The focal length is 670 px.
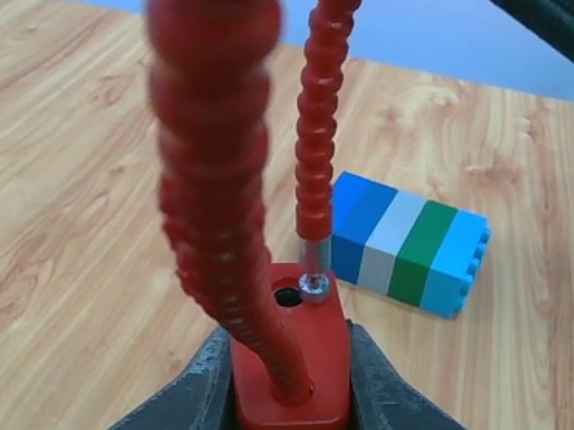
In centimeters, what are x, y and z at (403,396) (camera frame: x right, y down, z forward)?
(1.8, 2.8, 10.0)

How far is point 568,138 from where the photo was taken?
561 millimetres

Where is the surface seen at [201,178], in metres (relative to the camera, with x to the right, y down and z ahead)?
(-0.006, -0.003, 0.052)

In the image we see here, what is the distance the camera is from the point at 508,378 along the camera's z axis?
346 millimetres

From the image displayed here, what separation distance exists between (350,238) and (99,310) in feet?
0.470

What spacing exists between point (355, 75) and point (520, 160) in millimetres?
177

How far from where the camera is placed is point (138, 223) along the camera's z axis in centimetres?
42.3

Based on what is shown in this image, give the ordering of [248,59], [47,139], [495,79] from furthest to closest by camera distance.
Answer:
1. [495,79]
2. [47,139]
3. [248,59]

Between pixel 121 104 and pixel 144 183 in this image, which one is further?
pixel 121 104

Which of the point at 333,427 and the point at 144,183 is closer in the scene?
the point at 333,427

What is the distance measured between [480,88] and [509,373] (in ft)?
1.126

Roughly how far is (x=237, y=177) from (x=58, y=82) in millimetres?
552

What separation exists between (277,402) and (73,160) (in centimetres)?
40.7

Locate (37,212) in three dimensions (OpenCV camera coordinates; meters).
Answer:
(-0.157, -0.001, 0.425)

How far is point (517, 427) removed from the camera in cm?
32.0

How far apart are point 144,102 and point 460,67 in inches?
12.62

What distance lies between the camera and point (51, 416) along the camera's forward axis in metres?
0.306

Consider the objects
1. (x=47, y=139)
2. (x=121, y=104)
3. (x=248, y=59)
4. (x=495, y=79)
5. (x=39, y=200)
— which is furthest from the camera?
(x=495, y=79)

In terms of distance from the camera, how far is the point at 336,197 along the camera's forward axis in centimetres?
41.0

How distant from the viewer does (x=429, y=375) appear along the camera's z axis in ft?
1.128

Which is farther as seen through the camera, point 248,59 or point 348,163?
point 348,163

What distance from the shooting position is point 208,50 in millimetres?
44

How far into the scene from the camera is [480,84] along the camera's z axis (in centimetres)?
62.9
